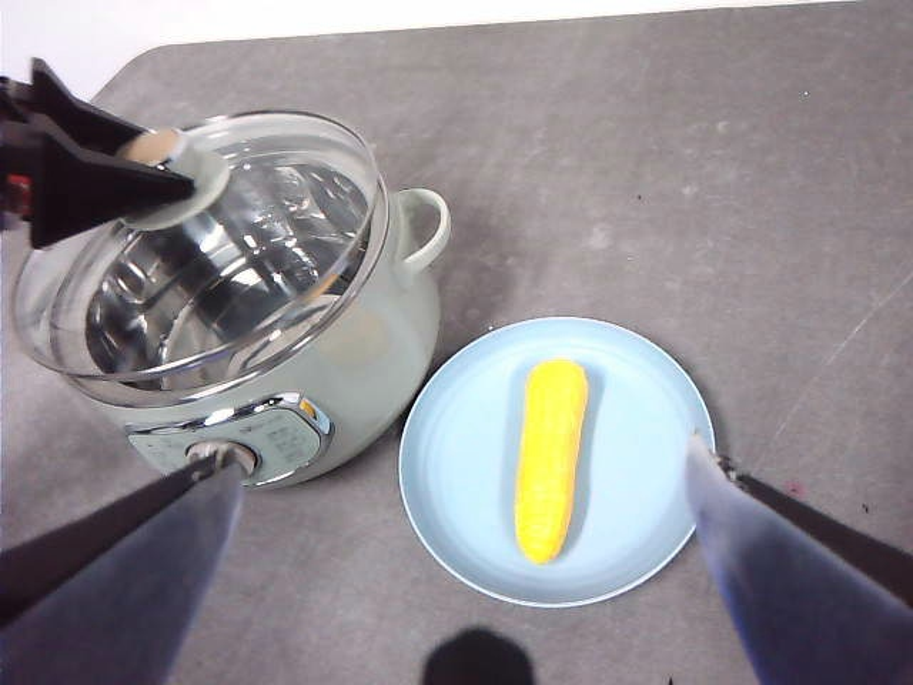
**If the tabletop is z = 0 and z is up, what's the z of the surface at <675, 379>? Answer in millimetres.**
16 mm.

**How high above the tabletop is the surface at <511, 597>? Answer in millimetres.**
18 mm.

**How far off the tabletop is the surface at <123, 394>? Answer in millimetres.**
138 mm.

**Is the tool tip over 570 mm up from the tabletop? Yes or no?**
No.

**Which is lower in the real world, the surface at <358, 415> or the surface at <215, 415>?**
The surface at <358, 415>.

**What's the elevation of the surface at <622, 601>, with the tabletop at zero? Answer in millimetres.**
0 mm.

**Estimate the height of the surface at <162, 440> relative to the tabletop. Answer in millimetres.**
117 mm.

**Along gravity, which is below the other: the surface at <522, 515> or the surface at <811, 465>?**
The surface at <811, 465>.

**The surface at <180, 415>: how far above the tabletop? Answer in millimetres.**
130 mm.

